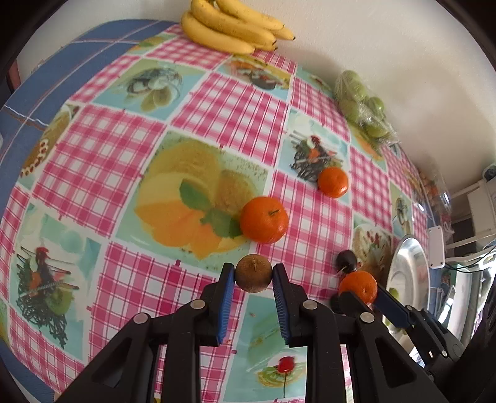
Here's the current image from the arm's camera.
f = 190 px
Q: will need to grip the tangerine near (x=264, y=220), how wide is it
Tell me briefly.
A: The tangerine near (x=264, y=220) is roughly 3.9 cm across.
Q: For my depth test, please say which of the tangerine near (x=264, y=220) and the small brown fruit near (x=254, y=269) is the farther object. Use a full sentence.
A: Measured from the camera, the farther of the tangerine near (x=264, y=220) and the small brown fruit near (x=254, y=269) is the tangerine.
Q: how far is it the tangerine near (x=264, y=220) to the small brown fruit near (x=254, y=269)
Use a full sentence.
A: The real-world distance between the tangerine near (x=264, y=220) and the small brown fruit near (x=254, y=269) is approximately 4.5 cm.
